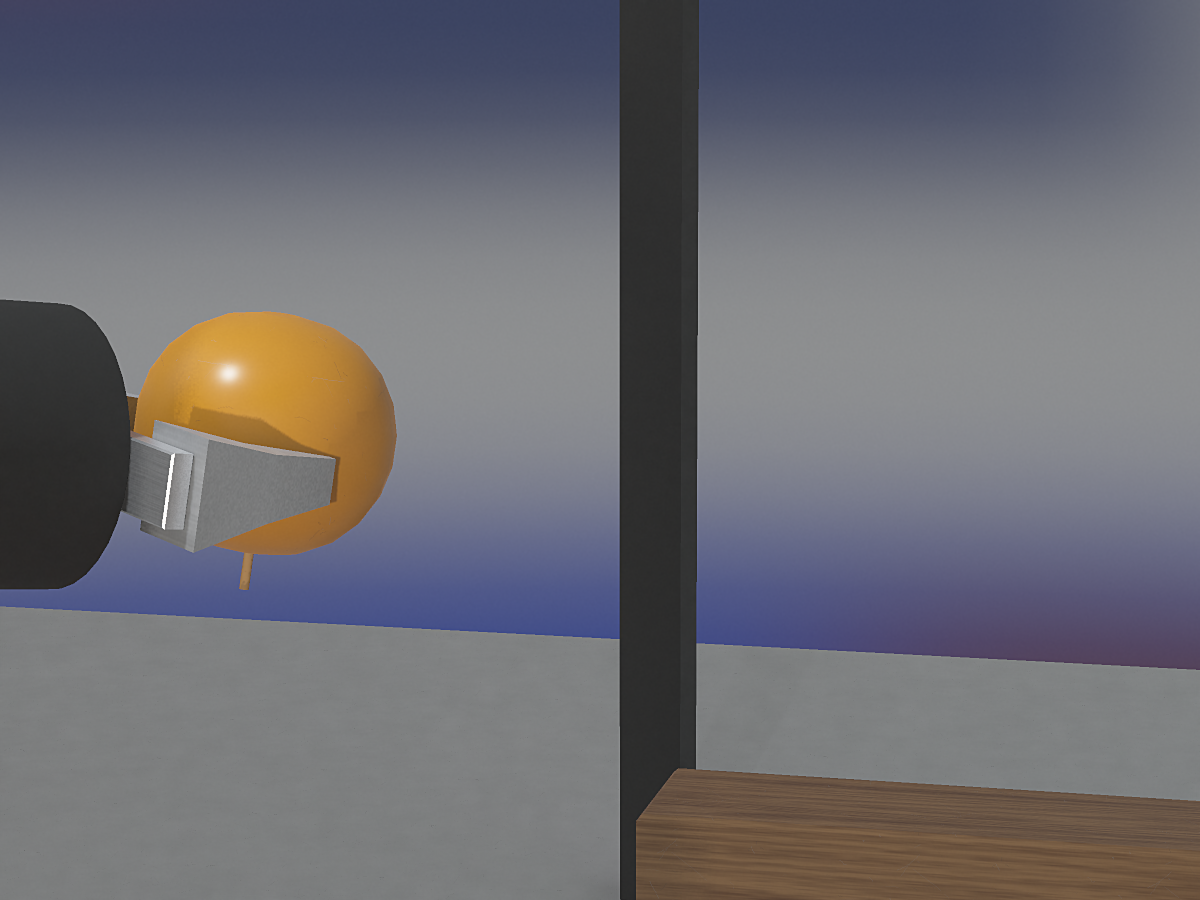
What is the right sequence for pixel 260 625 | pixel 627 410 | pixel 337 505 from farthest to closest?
pixel 260 625 → pixel 627 410 → pixel 337 505

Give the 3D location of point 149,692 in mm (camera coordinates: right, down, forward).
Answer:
(-707, 381, 4621)

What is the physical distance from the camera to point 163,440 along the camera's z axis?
67.9 centimetres

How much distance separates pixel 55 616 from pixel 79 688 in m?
0.528

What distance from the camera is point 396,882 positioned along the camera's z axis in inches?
144.68

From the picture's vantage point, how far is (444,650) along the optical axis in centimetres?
489.6

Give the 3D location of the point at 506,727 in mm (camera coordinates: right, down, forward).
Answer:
(-140, 416, 4409)

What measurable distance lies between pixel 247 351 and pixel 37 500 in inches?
2.98

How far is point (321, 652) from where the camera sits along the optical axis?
4.884 meters

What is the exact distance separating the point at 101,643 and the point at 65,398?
435.3cm

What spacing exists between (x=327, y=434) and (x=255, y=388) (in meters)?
0.021

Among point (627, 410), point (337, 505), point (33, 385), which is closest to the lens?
point (33, 385)

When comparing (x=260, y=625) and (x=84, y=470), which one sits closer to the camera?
(x=84, y=470)

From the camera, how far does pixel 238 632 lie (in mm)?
5028

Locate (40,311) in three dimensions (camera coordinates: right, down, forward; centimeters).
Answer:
(-13.0, -3.2, 68.6)

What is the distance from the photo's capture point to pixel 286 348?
0.720 metres

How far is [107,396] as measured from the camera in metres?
0.677

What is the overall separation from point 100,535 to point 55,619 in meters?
4.533

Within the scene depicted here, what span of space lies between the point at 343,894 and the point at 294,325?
2.965 m

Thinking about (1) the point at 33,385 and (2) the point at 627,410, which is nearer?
(1) the point at 33,385

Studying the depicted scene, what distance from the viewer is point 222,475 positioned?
67.3 cm

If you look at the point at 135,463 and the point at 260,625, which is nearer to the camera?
the point at 135,463

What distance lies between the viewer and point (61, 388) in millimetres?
669
